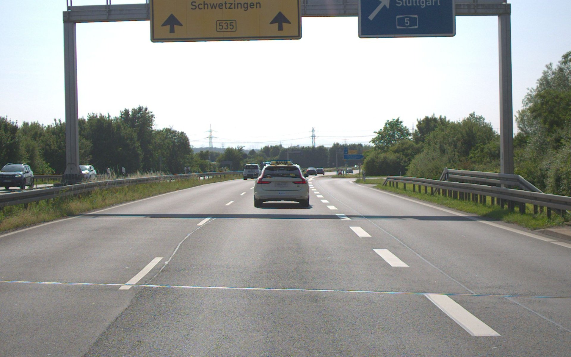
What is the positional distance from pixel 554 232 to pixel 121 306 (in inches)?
534

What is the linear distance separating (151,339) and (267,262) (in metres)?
6.83

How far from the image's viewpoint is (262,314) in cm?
1028

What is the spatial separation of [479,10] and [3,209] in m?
19.4

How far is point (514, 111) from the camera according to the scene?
3557cm

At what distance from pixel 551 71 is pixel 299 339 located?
69.1 meters

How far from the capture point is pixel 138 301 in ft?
36.7

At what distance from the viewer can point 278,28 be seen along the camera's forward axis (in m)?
35.3

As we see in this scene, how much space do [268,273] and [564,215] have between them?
42.8ft

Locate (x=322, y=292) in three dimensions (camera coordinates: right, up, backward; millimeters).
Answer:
(456, -1375, -12032)

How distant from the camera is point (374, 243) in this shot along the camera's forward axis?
19017 millimetres

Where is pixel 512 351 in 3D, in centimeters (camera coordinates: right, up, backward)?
(187, -143, -832)

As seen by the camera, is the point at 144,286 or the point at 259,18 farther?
the point at 259,18

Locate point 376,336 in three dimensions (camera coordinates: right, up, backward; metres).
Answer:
(0.81, -1.39, -8.83)

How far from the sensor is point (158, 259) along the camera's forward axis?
51.6ft

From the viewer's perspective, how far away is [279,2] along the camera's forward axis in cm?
3523

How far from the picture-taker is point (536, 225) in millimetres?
24092

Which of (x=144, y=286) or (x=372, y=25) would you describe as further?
(x=372, y=25)

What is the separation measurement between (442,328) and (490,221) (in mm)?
17355

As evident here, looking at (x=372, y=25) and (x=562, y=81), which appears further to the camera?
(x=562, y=81)

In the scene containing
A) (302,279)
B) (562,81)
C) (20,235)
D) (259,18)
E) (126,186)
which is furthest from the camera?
(562,81)

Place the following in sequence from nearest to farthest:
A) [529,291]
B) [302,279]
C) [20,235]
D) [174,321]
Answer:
[174,321] < [529,291] < [302,279] < [20,235]

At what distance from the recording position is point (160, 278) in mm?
13432
